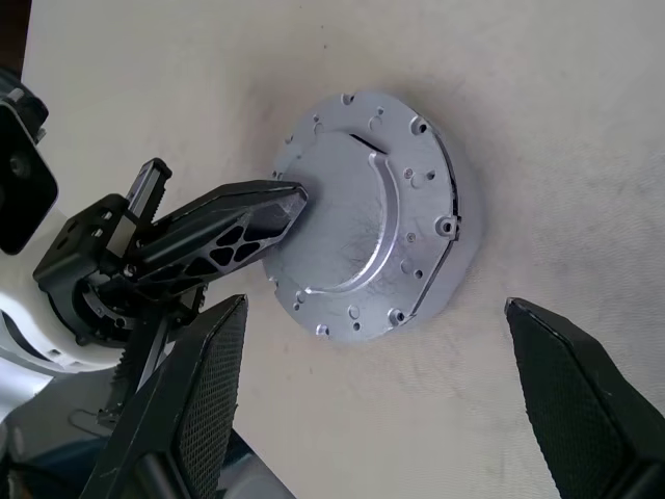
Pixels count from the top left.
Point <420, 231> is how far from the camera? about 13.1 cm
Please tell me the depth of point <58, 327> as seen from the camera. about 15.1 cm
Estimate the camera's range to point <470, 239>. about 14.4 cm
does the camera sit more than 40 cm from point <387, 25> no
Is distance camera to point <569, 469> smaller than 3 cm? no
